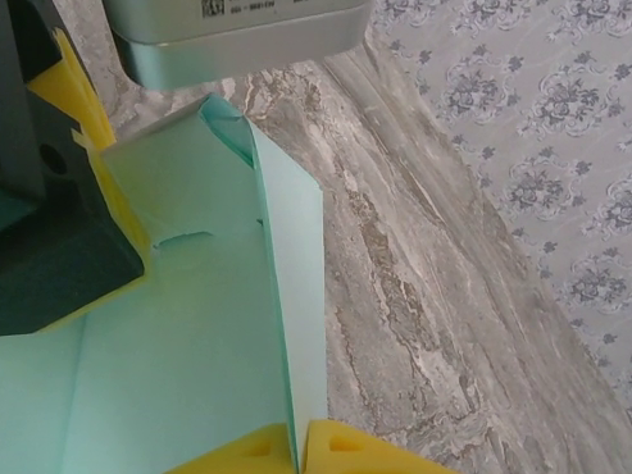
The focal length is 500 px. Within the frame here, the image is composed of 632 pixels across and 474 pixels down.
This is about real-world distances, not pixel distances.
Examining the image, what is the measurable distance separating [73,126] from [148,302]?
0.161ft

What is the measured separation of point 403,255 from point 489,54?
0.801 feet

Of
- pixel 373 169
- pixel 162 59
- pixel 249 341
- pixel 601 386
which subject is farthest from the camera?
pixel 601 386

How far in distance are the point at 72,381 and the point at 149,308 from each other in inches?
1.16

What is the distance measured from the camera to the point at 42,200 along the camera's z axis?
0.07 meters

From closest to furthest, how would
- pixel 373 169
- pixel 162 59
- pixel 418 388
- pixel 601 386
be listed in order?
pixel 162 59 → pixel 418 388 → pixel 373 169 → pixel 601 386

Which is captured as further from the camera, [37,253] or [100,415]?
[100,415]

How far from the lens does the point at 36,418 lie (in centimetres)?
12.4

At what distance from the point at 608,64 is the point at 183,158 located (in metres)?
0.45

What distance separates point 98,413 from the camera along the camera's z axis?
0.409 ft

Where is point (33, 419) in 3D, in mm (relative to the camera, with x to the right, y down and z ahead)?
(-73, 47, 124)

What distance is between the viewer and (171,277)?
12.9cm

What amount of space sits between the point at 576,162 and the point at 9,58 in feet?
1.64

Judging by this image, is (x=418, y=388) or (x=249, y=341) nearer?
(x=249, y=341)

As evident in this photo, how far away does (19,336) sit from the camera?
0.13m

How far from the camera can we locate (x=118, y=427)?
12.2 centimetres

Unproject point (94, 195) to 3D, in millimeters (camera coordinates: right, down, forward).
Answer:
(-43, -8, 95)

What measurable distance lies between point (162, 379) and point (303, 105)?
27.0 centimetres

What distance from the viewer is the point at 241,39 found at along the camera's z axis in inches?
3.20

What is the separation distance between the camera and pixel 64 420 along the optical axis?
12.7 cm

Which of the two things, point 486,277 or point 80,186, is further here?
point 486,277

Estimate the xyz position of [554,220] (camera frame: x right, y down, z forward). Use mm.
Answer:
(238, -16, 510)

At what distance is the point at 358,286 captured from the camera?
313mm
